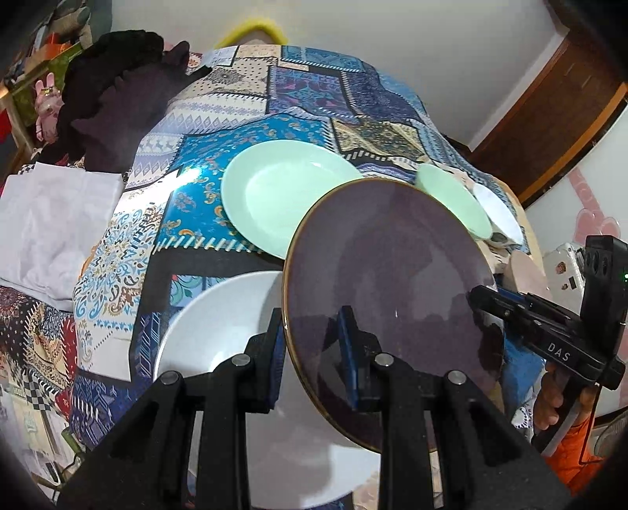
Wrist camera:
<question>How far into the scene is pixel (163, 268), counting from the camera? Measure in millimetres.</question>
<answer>183 millimetres.</answer>
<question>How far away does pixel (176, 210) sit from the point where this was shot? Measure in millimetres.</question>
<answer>Roughly 216 millimetres.</answer>
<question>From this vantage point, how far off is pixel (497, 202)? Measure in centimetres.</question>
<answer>Approximately 37.9 centimetres.</answer>
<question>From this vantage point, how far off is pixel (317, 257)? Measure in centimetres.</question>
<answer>I'd estimate 12.8 centimetres.</answer>
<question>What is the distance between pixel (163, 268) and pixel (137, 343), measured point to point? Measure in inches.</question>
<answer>Around 2.8 inches, point to point.</answer>
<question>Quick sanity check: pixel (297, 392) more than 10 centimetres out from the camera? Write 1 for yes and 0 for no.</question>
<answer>1</answer>
